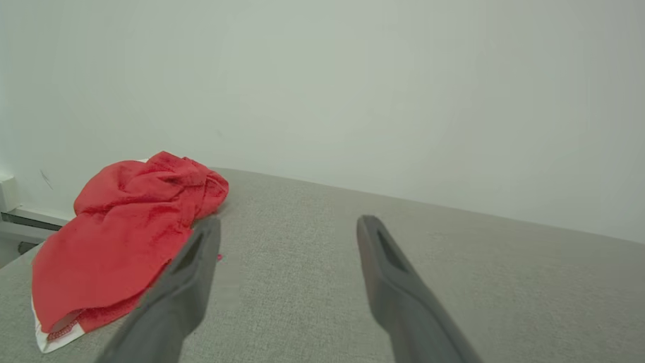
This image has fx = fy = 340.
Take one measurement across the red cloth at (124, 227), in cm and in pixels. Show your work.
True size ≈ 20.8 cm
Opposite edges: (42, 326), (183, 158)
Apparent size = √((183 − 42)² + (326 − 158)²) = 219 px
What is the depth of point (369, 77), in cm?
61.5
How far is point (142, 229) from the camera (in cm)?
32.1
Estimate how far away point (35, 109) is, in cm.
76.2
